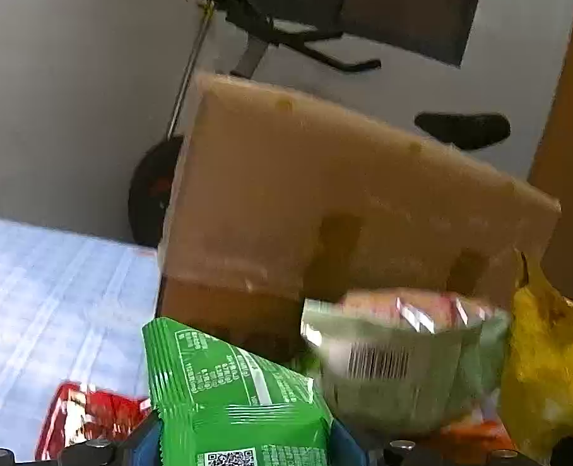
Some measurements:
Prompt: How far does the camera sit from the spot at pixel [5, 198]? In centimetres, please. Use a full sentence.
Response: From the look of it, the spot at pixel [5, 198] is 115.1 cm from the camera.

Prompt: How far does the camera sit from the green packet seen at [252, 439]? In centimetres, please. Use a full sentence.
Response: From the look of it, the green packet seen at [252, 439] is 11.7 cm from the camera.

Prompt: How far does the camera sit from the pale green bag seen at [397, 369]? In centimetres, please. Use a full sentence.
Response: From the look of it, the pale green bag seen at [397, 369] is 22.7 cm from the camera.

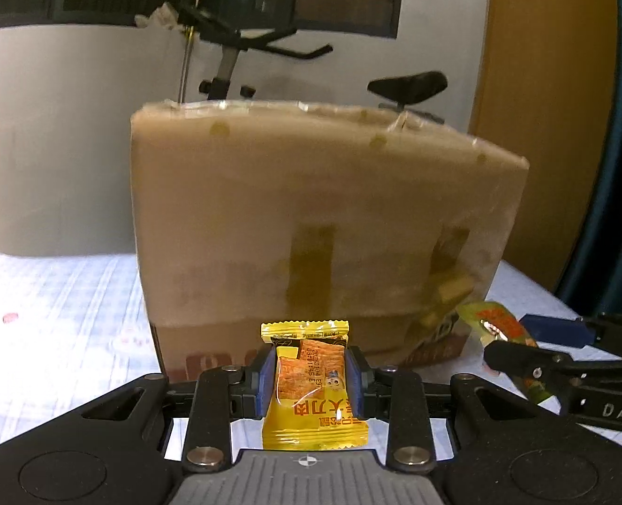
Prompt: How far does the camera sit from the yellow packet seen at [314, 388]? In centimetres, please. Use a full sentence.
Response: From the look of it, the yellow packet seen at [314, 388] is 14.1 cm from the camera.

Prompt: How far does the camera sit from the cardboard box seen at [316, 234]? In centimetres, please. Use a full sentence.
Response: From the look of it, the cardboard box seen at [316, 234] is 23.0 cm from the camera.

Prompt: How far does the camera sit from the table seen at [58, 309]? In centimetres, please. Use a full sentence.
Response: From the look of it, the table seen at [58, 309] is 35.3 cm from the camera.

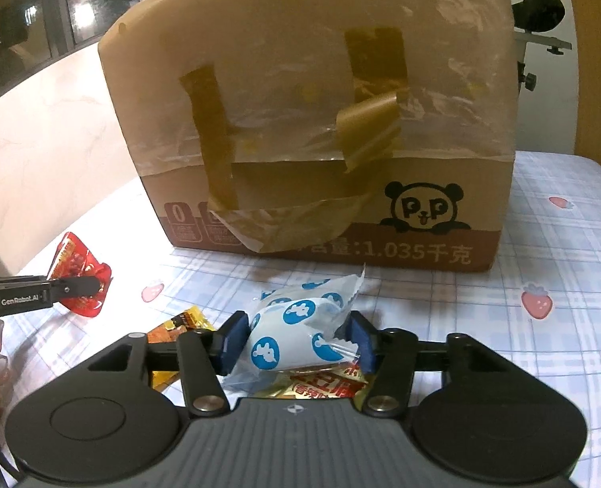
Prompt: How far does the camera sit from the white bunny packet seen at [297, 331]? In centimetres, please. Use a full sentence.
Response: From the look of it, the white bunny packet seen at [297, 331] is 11.5 cm from the camera.

Prompt: How far does the camera sit from the cardboard box seen at [309, 140]? In centimetres, please. Use a full sentence.
Response: From the look of it, the cardboard box seen at [309, 140] is 16.1 cm from the camera.

Prompt: How far does the camera sit from the spot at pixel [156, 158]? In centimetres, please. Use a full sentence.
Response: From the look of it, the spot at pixel [156, 158] is 21.7 cm from the camera.

